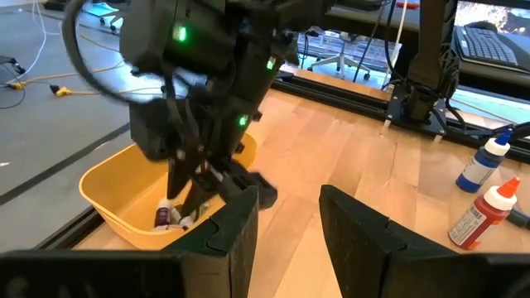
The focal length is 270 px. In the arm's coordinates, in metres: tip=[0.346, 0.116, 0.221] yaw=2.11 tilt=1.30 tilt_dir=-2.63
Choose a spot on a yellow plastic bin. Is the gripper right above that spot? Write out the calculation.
Yellow plastic bin: at (124, 185)
Spot straight below the gripper: below the image
Offset right in the image ≈ -0.187 m
Offset up in the image ≈ 0.189 m
Image right, in the arm's axes = (cos(yaw), sin(yaw)) = (cos(2.11), sin(2.11)) = (-0.513, 0.858)
Image up, in the arm's axes = (-sin(yaw), cos(yaw)) = (-0.858, -0.513)
Move = offset right × image right + offset up × image up = -0.187 × (-0.513, 0.858) + 0.189 × (-0.858, -0.513) = (-0.066, -0.257) m
Goal = tip + move = (0.346, 0.116) + (-0.066, -0.257) = (0.280, -0.141) m
Distance to move = √((-0.066)² + (-0.257)²) = 0.265 m
Lined up (within 0.02 m)? 0.265 ≥ 0.02, so no
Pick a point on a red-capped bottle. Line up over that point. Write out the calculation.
Red-capped bottle: at (486, 213)
Spot straight below the gripper: below the image
Offset right in the image ≈ 0.273 m
Offset up in the image ≈ 0.141 m
Image right, in the arm's axes = (cos(yaw), sin(yaw)) = (cos(2.11), sin(2.11)) = (-0.513, 0.858)
Image up, in the arm's axes = (-sin(yaw), cos(yaw)) = (-0.858, -0.513)
Move = offset right × image right + offset up × image up = 0.273 × (-0.513, 0.858) + 0.141 × (-0.858, -0.513) = (-0.261, 0.162) m
Goal = tip + move = (0.346, 0.116) + (-0.261, 0.162) = (0.085, 0.278) m
Distance to move = √((-0.261)² + 0.162²) = 0.307 m
Lined up before moving (within 0.02 m)? 0.307 ≥ 0.02, so no
